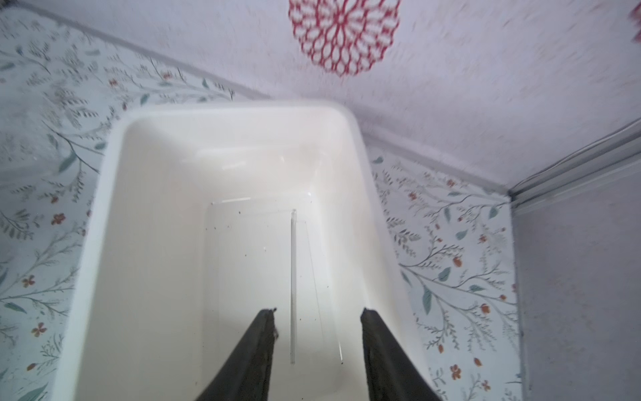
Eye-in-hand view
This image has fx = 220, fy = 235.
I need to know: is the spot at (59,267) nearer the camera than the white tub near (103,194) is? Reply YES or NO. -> NO.
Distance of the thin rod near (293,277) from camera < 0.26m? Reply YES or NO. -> NO.
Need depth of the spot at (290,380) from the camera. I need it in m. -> 0.287
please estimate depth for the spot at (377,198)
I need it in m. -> 0.212
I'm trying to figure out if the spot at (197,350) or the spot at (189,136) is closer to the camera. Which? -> spot at (189,136)
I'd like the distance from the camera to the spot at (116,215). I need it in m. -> 0.179
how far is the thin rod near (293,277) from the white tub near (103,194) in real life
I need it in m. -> 0.238
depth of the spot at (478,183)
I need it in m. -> 0.466
